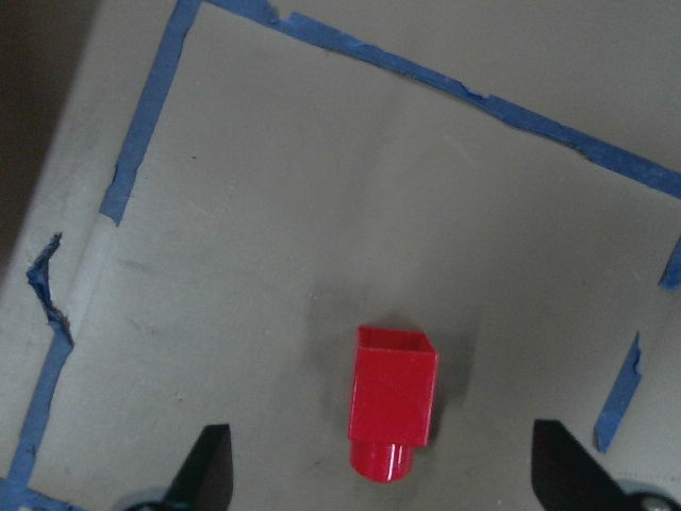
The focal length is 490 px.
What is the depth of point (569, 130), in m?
0.209
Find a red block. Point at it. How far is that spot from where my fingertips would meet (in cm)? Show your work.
Where the fingertips would meet: at (380, 437), depth ≈ 16.0 cm
Red block: at (396, 366), depth ≈ 18.6 cm
Forward = object depth - fingertip depth = 18.6 - 16.0 = 2.6 cm
Right of the fingertips ≈ 0.8 cm
Down from the fingertips ≈ -1.7 cm
Distance = sqrt(forward^2 + right^2 + down^2) = sqrt(2.6^2 + 0.8^2 + (-1.7)^2) = 3.2 cm
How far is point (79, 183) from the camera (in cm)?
21.1
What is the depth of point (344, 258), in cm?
21.4
